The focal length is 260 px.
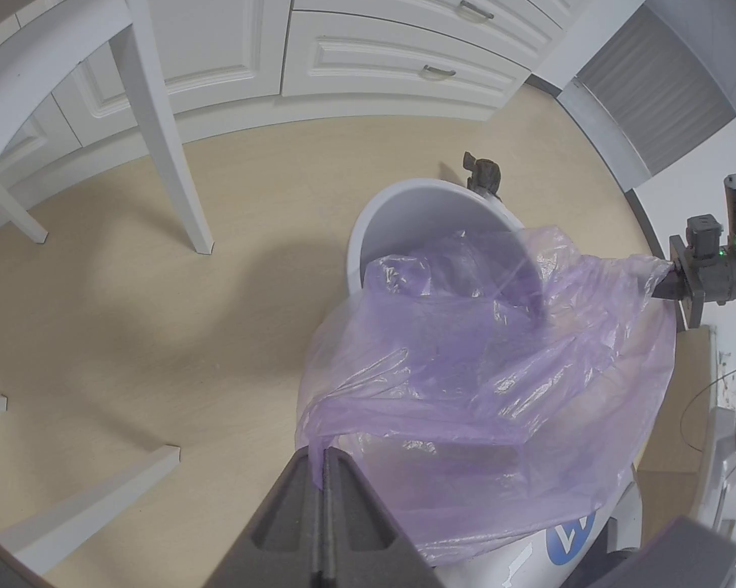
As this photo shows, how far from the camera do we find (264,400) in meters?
0.34

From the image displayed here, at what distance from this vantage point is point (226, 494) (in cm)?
27.6

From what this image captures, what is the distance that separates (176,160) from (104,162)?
379mm

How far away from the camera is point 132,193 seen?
14.27 inches

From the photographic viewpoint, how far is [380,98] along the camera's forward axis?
1.941ft

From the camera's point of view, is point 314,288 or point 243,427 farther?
point 314,288

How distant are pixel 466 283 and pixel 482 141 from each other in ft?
2.65

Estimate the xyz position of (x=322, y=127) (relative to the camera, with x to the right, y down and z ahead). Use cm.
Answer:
(-9.6, -40.3, 56.9)

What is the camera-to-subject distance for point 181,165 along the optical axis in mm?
219

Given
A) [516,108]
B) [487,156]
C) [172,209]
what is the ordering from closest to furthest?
1. [172,209]
2. [487,156]
3. [516,108]

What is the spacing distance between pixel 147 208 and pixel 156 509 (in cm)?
51.5

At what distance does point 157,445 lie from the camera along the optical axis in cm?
26.1

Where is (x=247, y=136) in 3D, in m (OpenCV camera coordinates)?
(-0.250, -0.355, 0.490)

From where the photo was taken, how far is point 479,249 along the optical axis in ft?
0.86

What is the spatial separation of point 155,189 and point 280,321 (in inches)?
14.28

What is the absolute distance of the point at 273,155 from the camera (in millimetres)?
494

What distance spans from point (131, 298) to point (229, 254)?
18.0 centimetres

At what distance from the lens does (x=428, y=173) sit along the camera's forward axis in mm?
634

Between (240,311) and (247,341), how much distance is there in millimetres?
50

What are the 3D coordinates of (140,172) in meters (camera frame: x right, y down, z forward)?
(-0.442, -0.260, 0.379)

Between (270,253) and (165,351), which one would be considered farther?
(270,253)

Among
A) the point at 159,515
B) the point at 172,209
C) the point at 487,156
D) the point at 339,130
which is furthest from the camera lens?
the point at 487,156
